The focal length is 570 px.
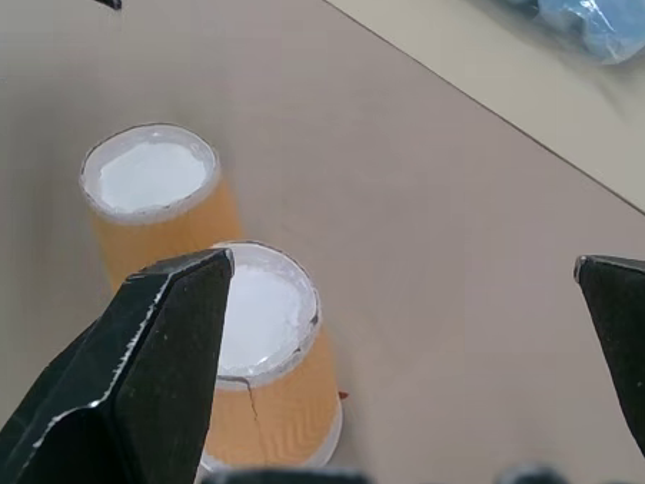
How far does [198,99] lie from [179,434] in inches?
12.99

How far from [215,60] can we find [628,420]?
0.38 metres

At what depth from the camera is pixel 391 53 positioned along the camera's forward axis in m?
0.42

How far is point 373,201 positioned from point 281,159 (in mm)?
63

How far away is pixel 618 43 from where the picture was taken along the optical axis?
389mm

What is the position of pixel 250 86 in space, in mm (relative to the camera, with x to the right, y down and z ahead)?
(-48, -106, 389)

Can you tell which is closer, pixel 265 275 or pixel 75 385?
pixel 75 385

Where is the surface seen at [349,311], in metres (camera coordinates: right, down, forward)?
(0.014, 0.033, 0.277)

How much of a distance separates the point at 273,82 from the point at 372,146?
9.0cm

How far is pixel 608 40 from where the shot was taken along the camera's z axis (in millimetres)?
392

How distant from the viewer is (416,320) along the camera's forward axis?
0.27m

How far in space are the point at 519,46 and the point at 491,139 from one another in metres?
0.12

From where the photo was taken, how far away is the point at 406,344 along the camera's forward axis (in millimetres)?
266

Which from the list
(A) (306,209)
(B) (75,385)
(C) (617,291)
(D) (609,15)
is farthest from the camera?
(D) (609,15)

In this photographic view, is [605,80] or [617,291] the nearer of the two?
[617,291]

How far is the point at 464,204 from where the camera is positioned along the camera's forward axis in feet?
1.07

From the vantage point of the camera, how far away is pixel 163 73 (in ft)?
1.29

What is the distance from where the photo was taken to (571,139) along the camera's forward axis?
365 millimetres

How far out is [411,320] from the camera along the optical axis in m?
0.27

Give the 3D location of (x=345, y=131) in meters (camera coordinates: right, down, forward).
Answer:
(0.015, -0.071, 0.364)

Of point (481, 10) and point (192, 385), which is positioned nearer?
point (192, 385)

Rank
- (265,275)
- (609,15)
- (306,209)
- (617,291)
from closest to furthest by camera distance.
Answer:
1. (617,291)
2. (265,275)
3. (306,209)
4. (609,15)

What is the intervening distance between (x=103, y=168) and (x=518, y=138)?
0.848 feet
